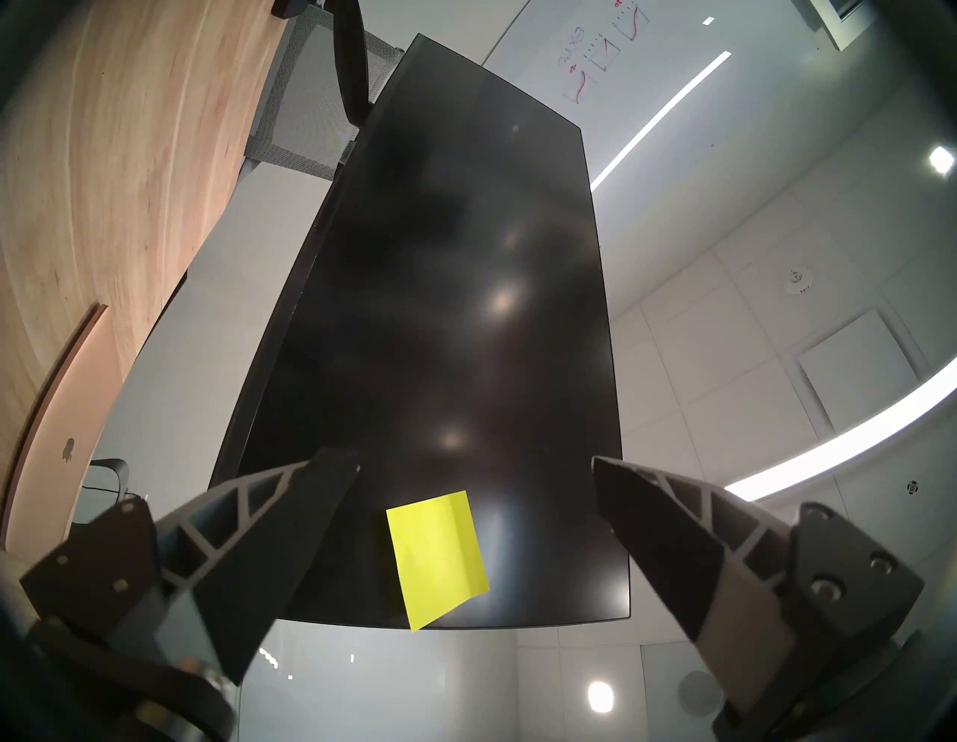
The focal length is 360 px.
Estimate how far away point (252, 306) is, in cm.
249.8
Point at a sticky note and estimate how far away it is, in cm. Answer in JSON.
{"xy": [433, 532], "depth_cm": 25.2}
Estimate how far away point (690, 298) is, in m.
2.239
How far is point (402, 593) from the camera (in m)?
0.230
